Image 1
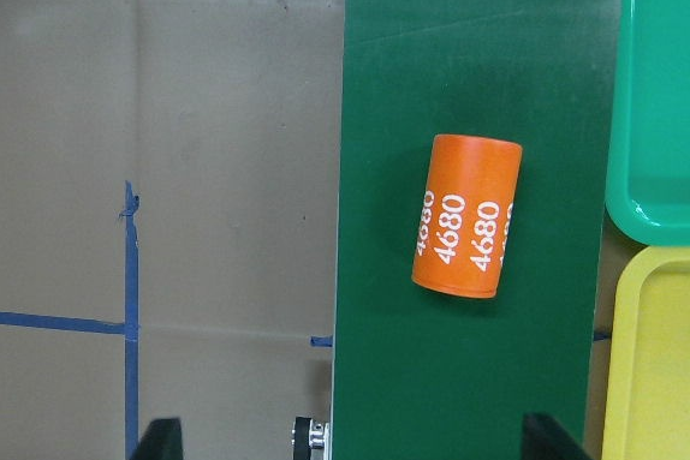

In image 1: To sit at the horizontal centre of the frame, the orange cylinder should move left.
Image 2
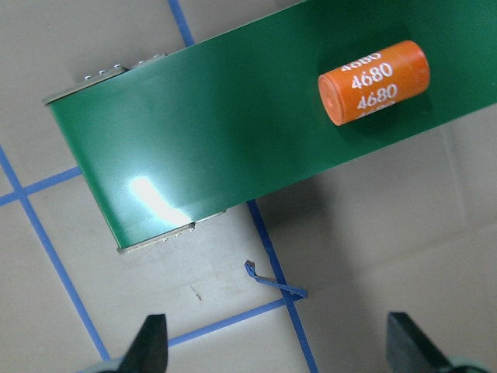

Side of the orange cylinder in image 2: right.
